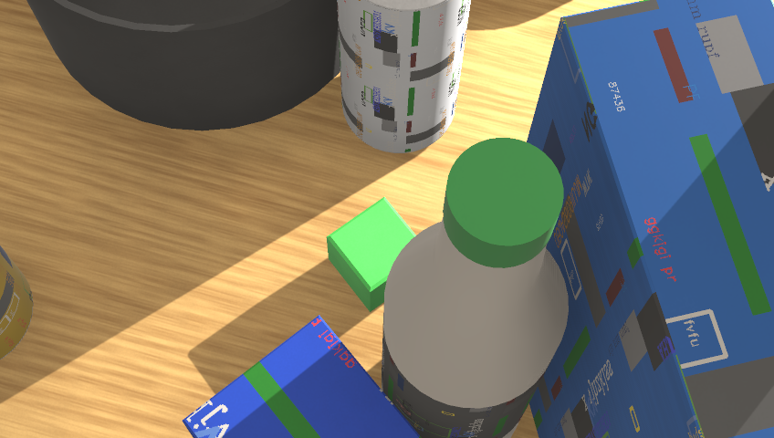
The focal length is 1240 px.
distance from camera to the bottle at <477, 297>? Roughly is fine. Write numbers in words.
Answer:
Thirty-five centimetres
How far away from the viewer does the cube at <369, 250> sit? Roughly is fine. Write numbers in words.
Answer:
Fifty-two centimetres
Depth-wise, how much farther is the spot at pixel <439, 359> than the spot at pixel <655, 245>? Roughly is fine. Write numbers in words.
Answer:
Six centimetres
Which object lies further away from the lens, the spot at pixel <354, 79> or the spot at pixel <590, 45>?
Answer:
The spot at pixel <354, 79>
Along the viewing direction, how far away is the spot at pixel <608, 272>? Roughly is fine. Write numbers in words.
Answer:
Thirty-six centimetres
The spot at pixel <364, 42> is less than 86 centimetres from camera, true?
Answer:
Yes
